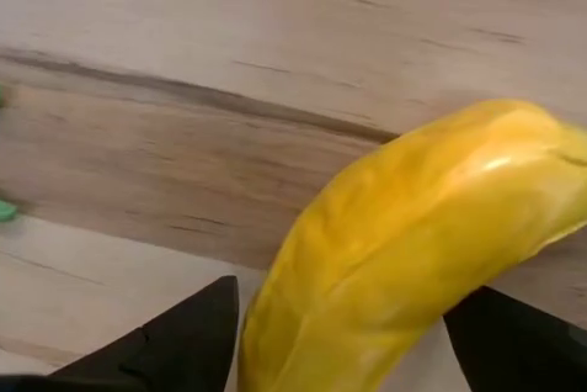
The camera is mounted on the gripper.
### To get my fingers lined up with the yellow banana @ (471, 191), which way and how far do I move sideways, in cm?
Right 1.8 centimetres

